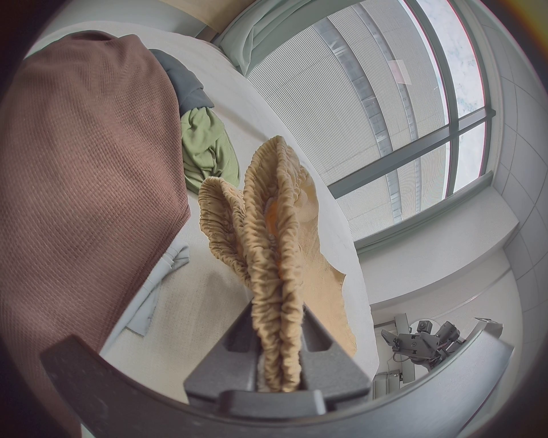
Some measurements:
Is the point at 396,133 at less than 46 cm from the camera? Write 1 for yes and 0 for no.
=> 0
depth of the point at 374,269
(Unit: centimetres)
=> Maybe 169.6 cm.
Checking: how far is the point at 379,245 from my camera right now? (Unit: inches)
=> Its depth is about 68.6 in.
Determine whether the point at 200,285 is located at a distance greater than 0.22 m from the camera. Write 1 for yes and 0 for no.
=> 0
